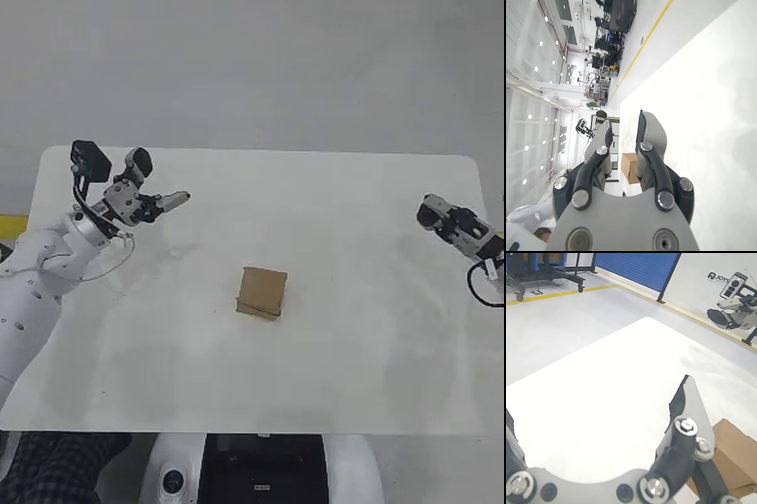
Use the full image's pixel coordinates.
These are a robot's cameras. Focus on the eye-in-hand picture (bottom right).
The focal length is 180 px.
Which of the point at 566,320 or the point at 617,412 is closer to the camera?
the point at 617,412

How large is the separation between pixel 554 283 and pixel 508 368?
188.9 centimetres

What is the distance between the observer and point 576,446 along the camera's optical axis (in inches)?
10.22

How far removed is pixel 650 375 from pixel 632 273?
126.61 inches

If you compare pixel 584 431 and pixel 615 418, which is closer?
pixel 584 431

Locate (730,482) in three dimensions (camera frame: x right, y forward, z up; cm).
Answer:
(14.0, 29.0, -14.8)

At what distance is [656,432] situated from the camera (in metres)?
0.348

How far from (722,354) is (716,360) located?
1.838 m

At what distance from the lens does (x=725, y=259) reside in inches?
98.29

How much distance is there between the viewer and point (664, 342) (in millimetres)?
632

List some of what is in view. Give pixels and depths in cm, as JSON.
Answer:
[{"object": "carton", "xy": [735, 461], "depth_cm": 28.0}]

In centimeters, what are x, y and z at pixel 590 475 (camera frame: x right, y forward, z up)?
(-5.5, 24.1, -13.2)

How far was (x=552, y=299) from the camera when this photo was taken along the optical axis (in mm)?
1942

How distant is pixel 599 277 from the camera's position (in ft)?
10.489

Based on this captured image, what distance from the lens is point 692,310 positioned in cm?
300.1

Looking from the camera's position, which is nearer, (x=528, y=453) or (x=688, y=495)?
(x=528, y=453)

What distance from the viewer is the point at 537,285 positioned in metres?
2.109

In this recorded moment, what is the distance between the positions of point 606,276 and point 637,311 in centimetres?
156.4
